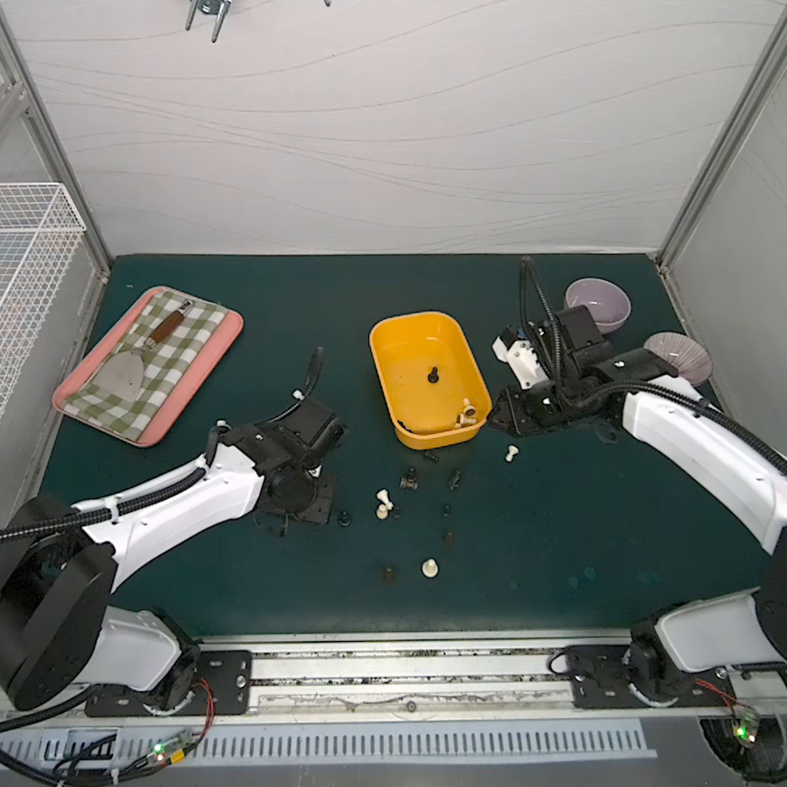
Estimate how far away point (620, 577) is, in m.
0.832
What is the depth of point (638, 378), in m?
0.602
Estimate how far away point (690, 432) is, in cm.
53.6
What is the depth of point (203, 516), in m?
0.539
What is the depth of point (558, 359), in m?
0.680
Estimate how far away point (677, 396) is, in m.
0.554
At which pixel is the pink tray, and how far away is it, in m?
(227, 333), 1.109 m
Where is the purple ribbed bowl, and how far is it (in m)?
(689, 359), 1.045 m
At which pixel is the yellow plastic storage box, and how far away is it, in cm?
(436, 391), 104.2 cm
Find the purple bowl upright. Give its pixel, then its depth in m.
(607, 306), 1.120 m
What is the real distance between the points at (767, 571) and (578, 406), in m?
0.210
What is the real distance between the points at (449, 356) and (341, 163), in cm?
41.1
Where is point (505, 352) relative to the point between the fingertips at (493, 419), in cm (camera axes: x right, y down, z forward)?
0.5, -10.0, -4.7
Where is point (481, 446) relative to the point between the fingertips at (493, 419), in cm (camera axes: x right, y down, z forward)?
0.3, 6.2, 10.3
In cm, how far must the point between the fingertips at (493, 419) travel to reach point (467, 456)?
12.5
